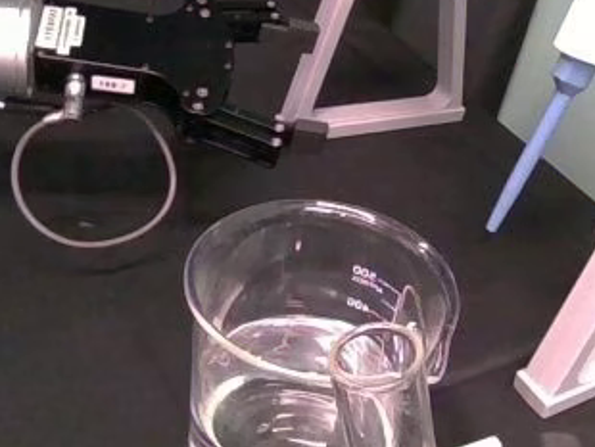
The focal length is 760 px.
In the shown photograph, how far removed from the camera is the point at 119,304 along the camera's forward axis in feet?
1.349

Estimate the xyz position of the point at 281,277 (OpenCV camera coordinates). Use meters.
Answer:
(-0.006, 0.022, 0.312)

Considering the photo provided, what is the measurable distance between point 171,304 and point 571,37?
0.244 meters

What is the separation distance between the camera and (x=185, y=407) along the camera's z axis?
1.181 ft

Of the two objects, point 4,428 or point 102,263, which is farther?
point 102,263

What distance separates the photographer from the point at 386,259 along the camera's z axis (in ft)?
0.970

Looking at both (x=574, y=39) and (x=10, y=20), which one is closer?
(x=574, y=39)

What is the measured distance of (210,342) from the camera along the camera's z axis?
0.786 feet

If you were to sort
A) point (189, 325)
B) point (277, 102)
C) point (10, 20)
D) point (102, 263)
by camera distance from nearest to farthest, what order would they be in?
point (10, 20), point (189, 325), point (102, 263), point (277, 102)

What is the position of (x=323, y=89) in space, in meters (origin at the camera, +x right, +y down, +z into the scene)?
(0.023, -0.117, 0.656)

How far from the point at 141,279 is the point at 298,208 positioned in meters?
0.164

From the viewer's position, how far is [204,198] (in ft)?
1.626

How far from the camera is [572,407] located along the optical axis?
1.265 feet

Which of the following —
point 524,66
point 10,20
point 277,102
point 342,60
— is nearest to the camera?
point 10,20

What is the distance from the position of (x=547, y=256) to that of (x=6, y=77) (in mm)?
346

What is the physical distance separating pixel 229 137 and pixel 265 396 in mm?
189

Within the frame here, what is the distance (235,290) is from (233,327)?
0.019 metres

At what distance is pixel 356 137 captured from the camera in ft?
1.948

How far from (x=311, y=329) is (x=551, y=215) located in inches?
11.30

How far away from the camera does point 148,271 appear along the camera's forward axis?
43.5cm

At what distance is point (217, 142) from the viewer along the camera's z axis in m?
0.396

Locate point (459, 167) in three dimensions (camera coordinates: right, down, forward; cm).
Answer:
(12.6, -4.3, 57.7)
